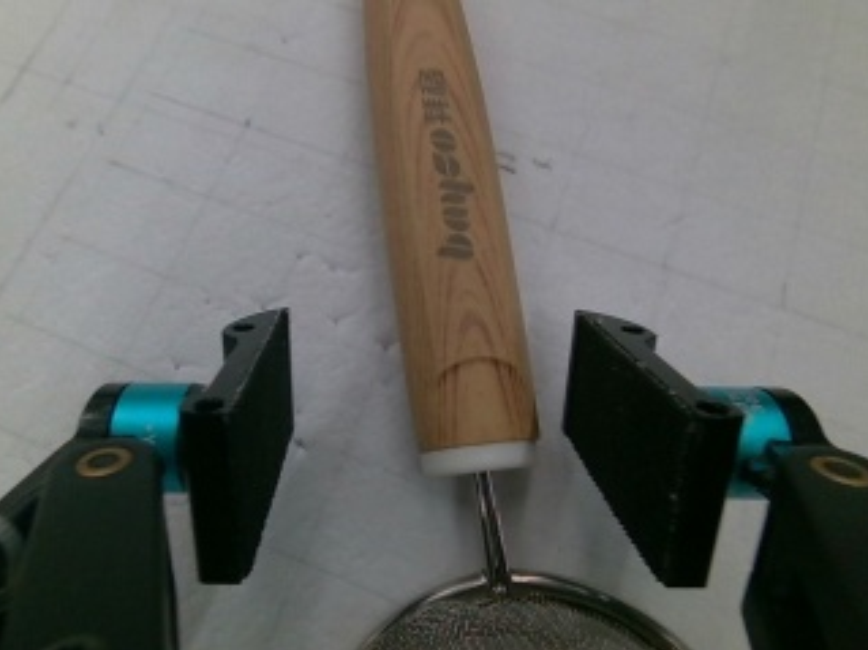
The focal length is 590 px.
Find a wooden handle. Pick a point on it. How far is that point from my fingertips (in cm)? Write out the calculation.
Where the fingertips would meet: at (423, 365), depth ≈ 11.4 cm
Wooden handle: at (450, 251), depth ≈ 10.3 cm
Ahead = object depth - fingertip depth = 10.3 - 11.4 = -1.1 cm
Right of the fingertips ≈ 0.4 cm
Down from the fingertips ≈ -2.1 cm
Distance = sqrt(ahead^2 + right^2 + down^2) = sqrt((-1.1)^2 + 0.4^2 + (-2.1)^2) = 2.4 cm
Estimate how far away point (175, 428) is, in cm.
6.9
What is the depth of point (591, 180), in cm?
12.9
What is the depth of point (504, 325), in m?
0.101
